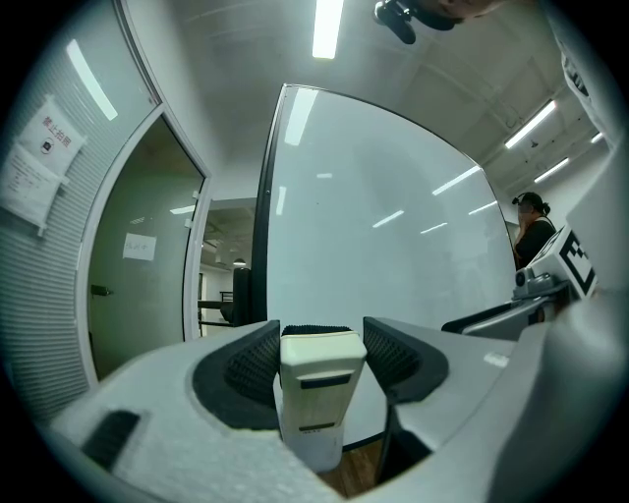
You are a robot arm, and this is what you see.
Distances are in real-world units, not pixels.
Could you work out the distance between point <270, 324> and point <419, 295>? About 25.3 cm
Distance of point <375, 200> from the lens? About 24.8 cm
Distance of point <419, 295> from the lens? About 22.3 cm
Point <324, 197> — depth? About 22.6 cm
How much farther from the camera is point <421, 277> than point <270, 324>? About 15.1 cm
Of point <245, 223> and point <253, 303>, which has the smaller depth? Point <253, 303>
what is distance between point <421, 277> and point <375, 200> About 16.0 cm
Checking: how far is point <324, 197> from point <245, 223>? About 346.6 cm
